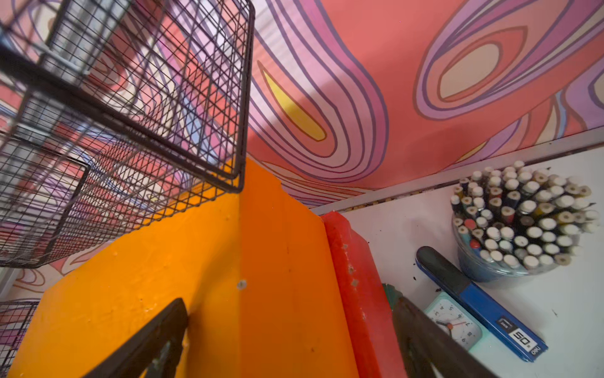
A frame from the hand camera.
Looking at this frame, how far are the fingertips from the blue case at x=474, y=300 in m?
Answer: 0.29 m
Robot, is the small clock under 0.2 m from your finger tips? Return a boolean.
Answer: false
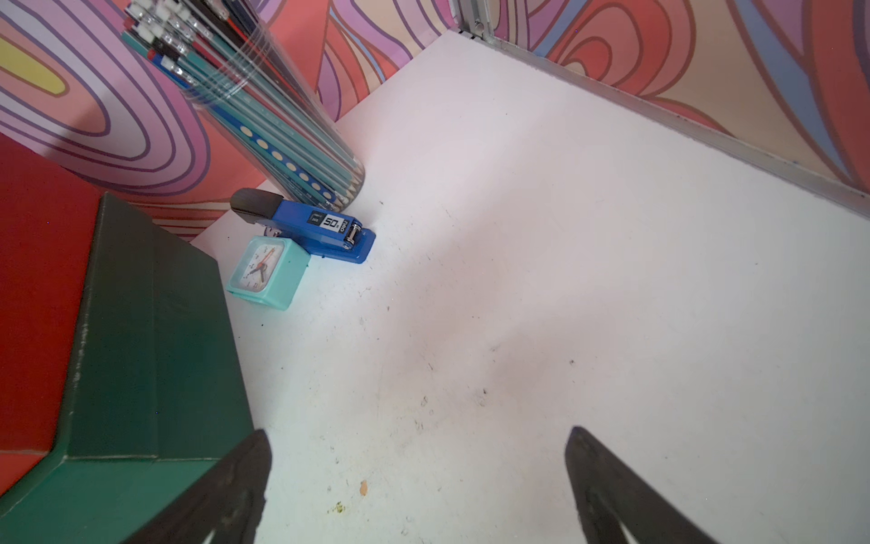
Looking at this frame, how far are the fingertips from the clock at x=265, y=273 in m?
Answer: 0.25 m
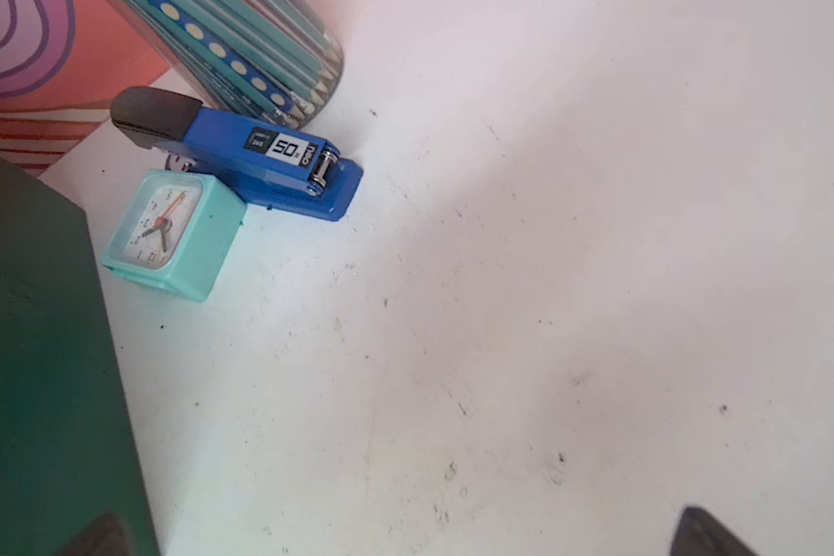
Looking at this frame, how far are the fingertips from the blue stapler at x=255, y=157 in m?
Answer: 0.22 m
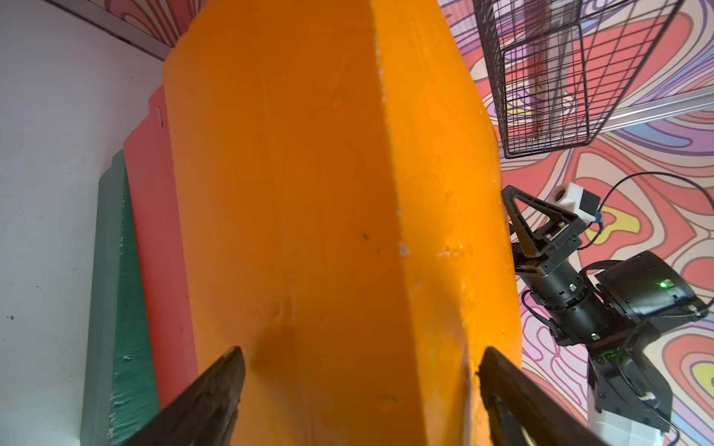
Looking at this frame, how far are the fingertips from the orange box at x=309, y=192 in m?
Answer: 0.06 m
